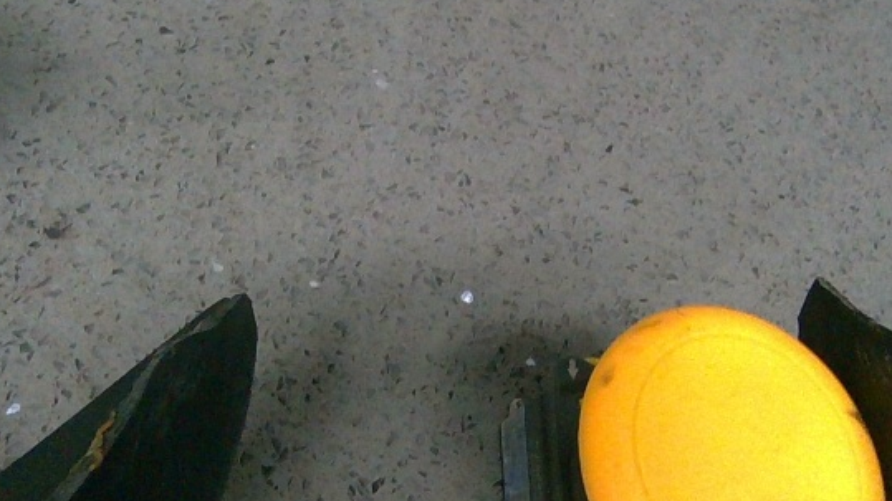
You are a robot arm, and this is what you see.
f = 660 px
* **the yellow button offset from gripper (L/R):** right 2.2 centimeters
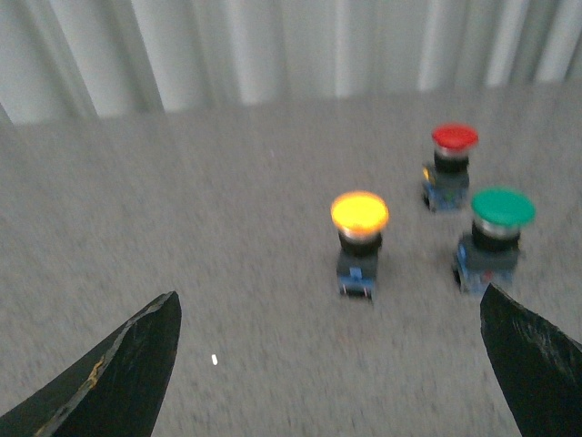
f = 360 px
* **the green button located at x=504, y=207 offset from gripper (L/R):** right 13.1 centimeters
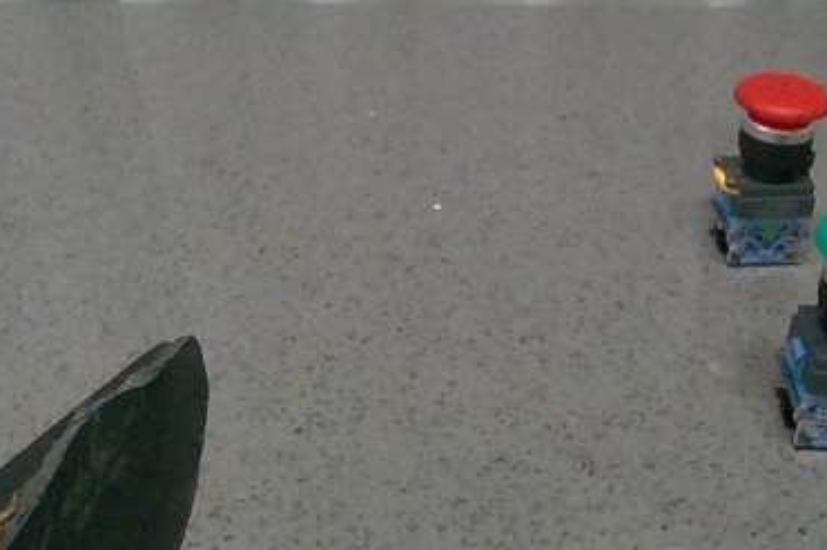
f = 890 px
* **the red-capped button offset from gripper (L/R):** right 11.0 centimeters
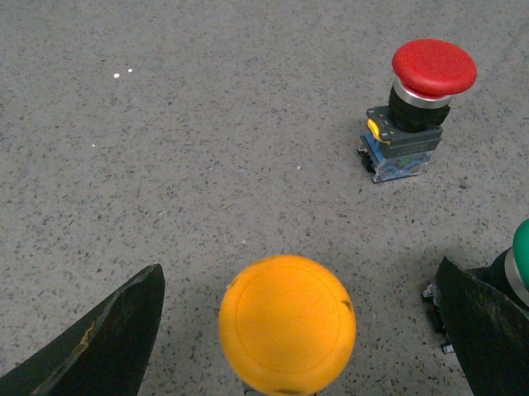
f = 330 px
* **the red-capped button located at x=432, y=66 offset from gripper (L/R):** right 6.8 centimeters
